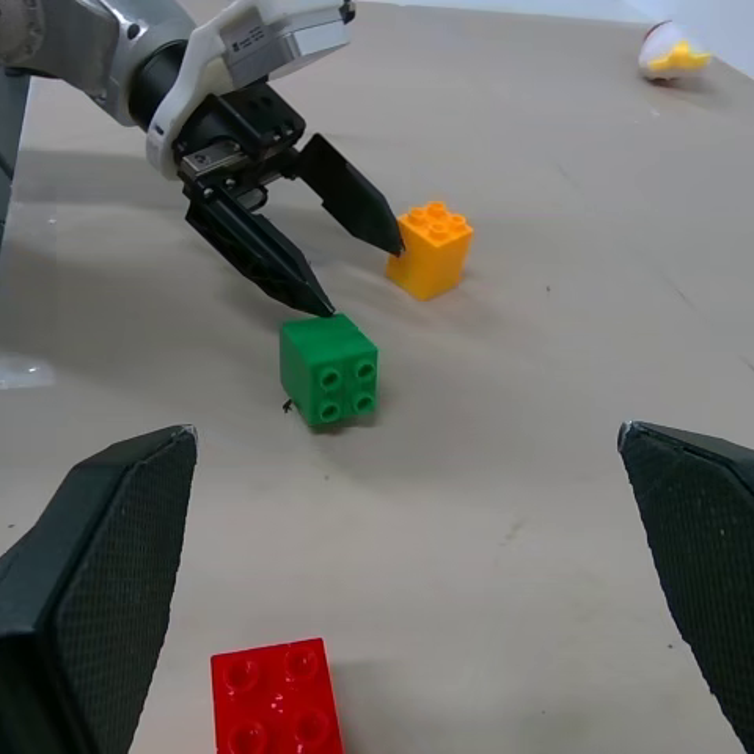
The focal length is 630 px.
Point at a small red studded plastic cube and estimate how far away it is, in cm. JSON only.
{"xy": [272, 691], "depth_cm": 14.6}
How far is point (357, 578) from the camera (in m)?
0.21
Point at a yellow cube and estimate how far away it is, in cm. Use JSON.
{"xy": [437, 234], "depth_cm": 30.6}
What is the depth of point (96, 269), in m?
0.30
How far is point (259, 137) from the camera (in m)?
0.26
